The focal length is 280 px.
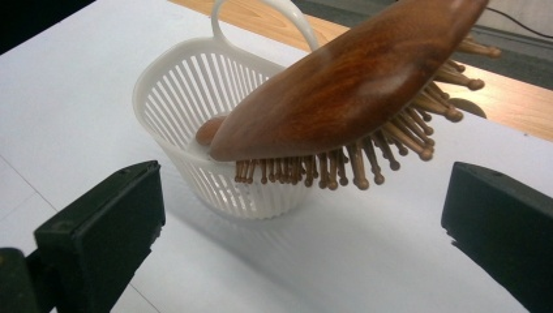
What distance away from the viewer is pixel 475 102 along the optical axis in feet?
1.00

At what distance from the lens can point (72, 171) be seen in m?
0.28

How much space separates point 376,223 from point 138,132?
248 mm

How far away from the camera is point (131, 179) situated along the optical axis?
75 mm

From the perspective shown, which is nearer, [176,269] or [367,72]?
[367,72]

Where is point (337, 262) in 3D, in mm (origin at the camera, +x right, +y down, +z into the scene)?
(46, 80, 212)

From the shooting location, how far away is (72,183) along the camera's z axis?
26.8cm

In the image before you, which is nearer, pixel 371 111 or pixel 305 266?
pixel 371 111

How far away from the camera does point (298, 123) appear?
77 millimetres

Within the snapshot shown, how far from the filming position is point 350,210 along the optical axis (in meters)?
0.23

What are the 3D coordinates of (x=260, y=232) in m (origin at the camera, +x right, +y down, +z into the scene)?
(-0.013, 0.062, 0.229)

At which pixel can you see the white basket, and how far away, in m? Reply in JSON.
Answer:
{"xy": [196, 111], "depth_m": 0.259}

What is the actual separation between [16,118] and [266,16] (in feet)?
1.11

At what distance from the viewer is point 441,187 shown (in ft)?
0.79

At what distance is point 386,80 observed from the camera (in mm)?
65

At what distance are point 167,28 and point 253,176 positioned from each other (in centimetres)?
34.5

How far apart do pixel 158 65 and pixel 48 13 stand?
3.005 feet

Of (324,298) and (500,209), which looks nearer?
(500,209)

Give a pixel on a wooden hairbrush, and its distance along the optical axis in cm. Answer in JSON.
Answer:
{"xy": [352, 98], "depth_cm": 6.6}
